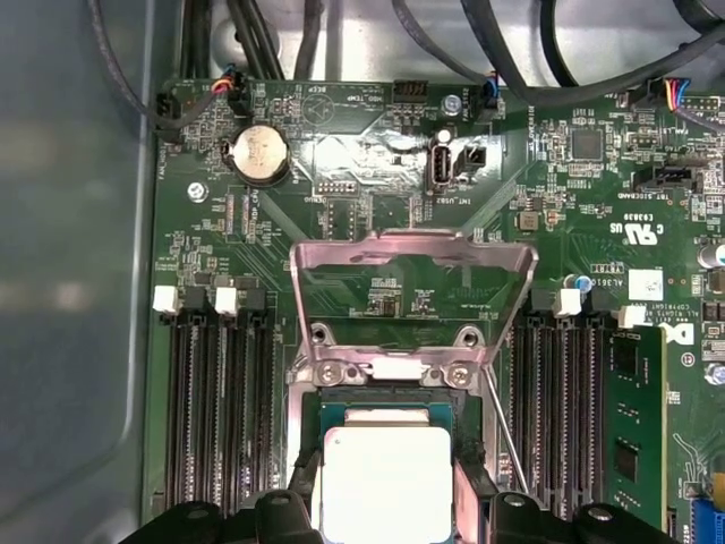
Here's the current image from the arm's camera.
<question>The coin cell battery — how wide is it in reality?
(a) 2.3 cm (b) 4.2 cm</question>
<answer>(a) 2.3 cm</answer>
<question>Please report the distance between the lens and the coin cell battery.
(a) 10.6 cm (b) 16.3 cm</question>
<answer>(b) 16.3 cm</answer>
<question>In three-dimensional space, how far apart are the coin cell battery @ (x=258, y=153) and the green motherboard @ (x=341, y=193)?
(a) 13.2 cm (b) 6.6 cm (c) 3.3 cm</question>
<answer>(c) 3.3 cm</answer>
